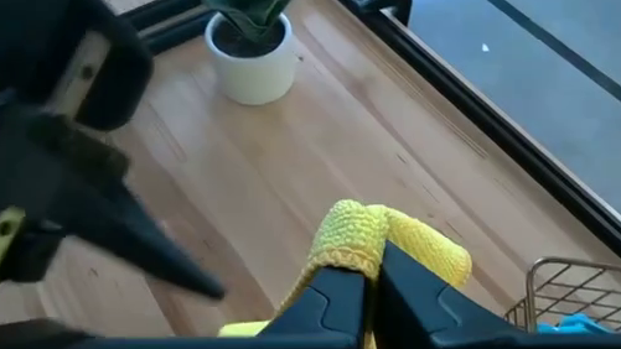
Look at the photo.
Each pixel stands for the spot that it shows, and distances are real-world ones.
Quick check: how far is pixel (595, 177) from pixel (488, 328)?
approx. 1.766 meters

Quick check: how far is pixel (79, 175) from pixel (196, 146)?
approx. 0.345 meters

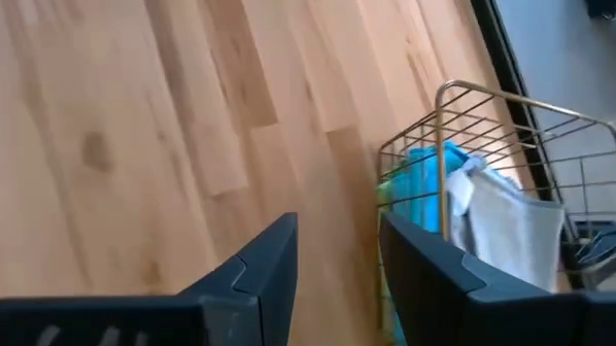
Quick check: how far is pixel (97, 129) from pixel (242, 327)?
approx. 0.273 meters

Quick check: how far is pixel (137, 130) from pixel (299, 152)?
approx. 0.142 meters

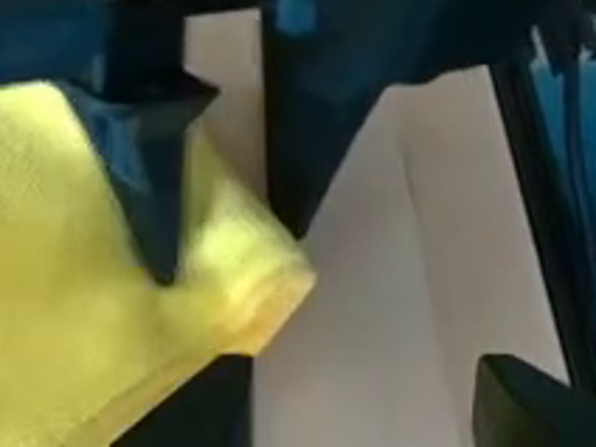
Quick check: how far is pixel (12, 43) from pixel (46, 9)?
approx. 0.010 meters

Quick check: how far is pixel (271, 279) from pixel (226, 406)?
approx. 0.166 meters

